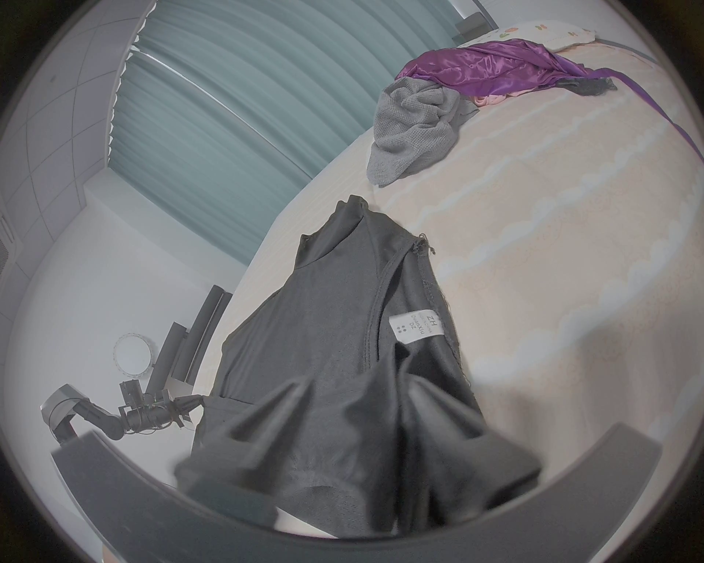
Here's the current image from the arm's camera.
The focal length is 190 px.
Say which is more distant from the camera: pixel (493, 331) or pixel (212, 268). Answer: Pixel (212, 268)
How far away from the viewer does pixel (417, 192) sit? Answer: 8.5 inches
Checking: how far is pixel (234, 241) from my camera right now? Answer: 84.4 inches
